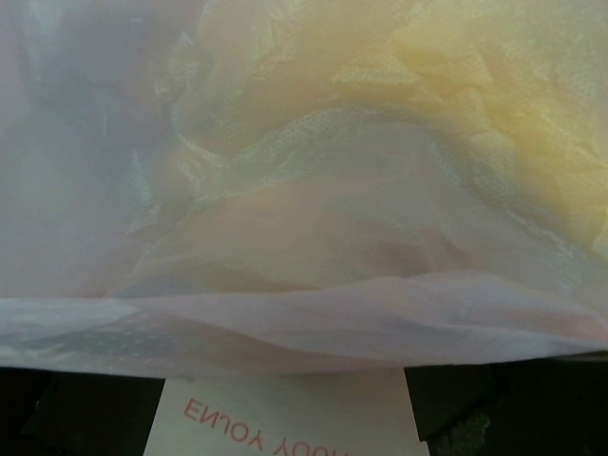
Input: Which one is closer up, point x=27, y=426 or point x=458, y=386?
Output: point x=27, y=426
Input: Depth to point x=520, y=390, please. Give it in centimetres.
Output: 6.5
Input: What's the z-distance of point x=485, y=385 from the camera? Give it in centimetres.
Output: 7.7
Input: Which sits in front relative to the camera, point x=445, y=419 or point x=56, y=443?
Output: point x=56, y=443
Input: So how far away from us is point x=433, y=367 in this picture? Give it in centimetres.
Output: 10.5
